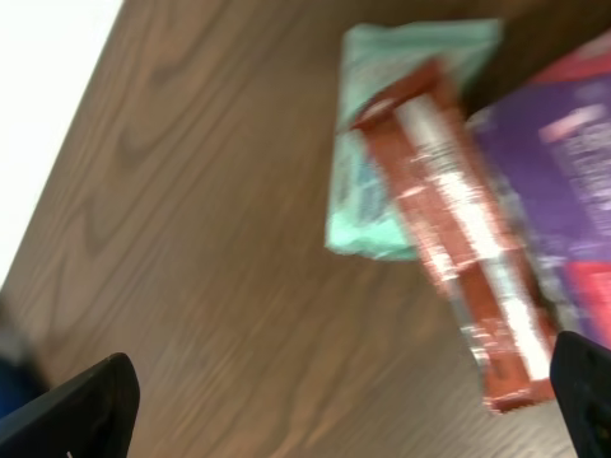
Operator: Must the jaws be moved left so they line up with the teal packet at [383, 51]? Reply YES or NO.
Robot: NO.
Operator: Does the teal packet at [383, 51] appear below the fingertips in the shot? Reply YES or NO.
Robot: NO.
